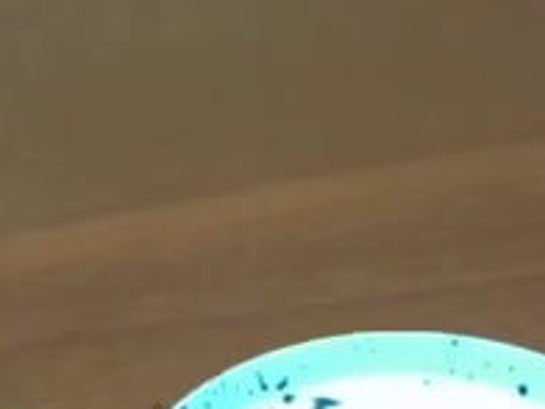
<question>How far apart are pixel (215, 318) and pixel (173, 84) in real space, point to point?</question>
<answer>18.1 cm</answer>
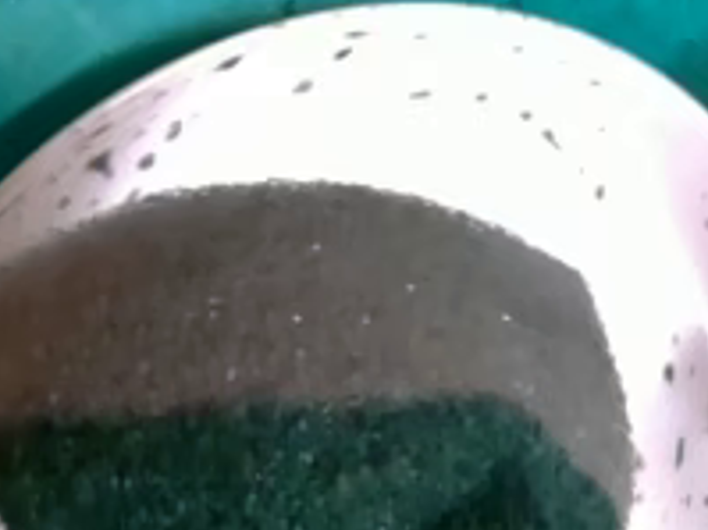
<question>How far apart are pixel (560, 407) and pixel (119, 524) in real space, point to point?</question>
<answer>3.2 cm</answer>
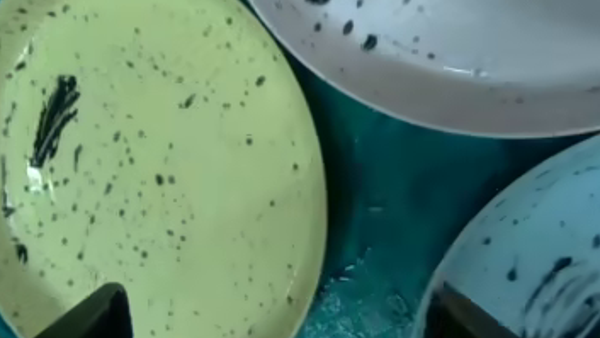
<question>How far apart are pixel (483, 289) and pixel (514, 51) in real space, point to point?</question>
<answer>7.5 cm</answer>
